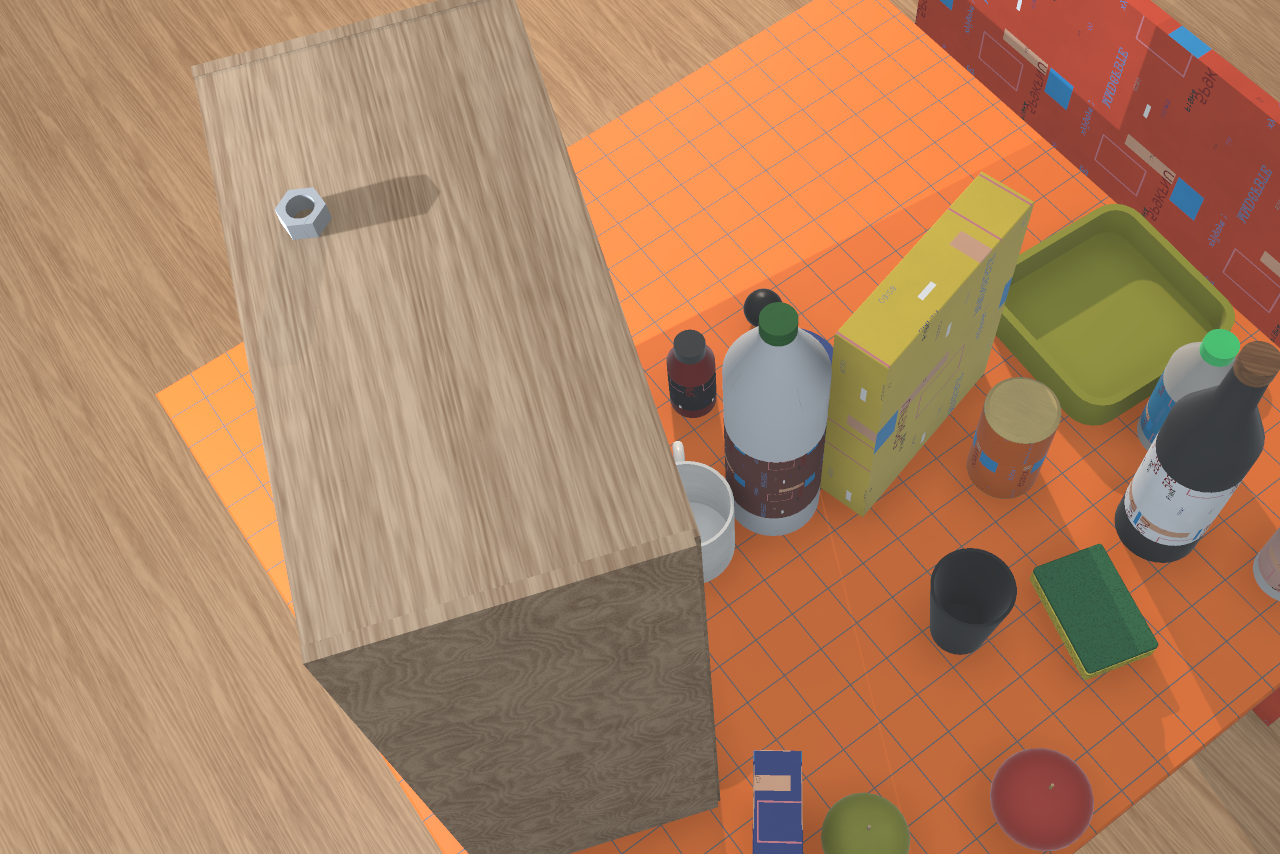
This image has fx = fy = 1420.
what depth is the sponge @ (1093, 611) at
(in meters) No need to be exact. Depth: 1.2 metres.
Tell me the distance from the viewpoint to the cup @ (969, 599). (in meters) No need to be exact. The cup @ (969, 599) sits about 1.3 metres away.
Tell me the distance from the viewpoint to the bottle @ (1197, 460). (in meters) No need to be exact. 1.1 metres.
Say which is nearer to the lens: the point at (89, 370) or the point at (310, 848). Should be the point at (310, 848).
If I'm looking through this camera, how far away is the point at (1052, 793) in meters? No need to be exact. Roughly 1.1 metres.
distance camera the point at (729, 64)
(in meters) No need to be exact. 1.6 metres, roughly.
In this picture, how far from the camera is the point at (790, 174) in meters? No need to be exact. That's 1.5 metres.
